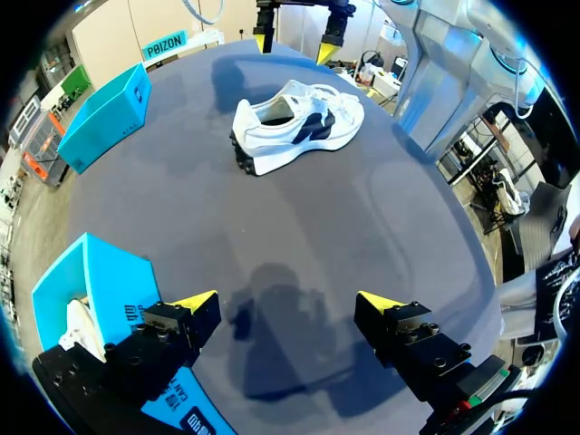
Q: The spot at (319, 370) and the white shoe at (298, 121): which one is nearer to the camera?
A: the spot at (319, 370)
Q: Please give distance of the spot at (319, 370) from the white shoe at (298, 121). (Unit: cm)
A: 36.3 cm
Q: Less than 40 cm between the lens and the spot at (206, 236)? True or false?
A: true
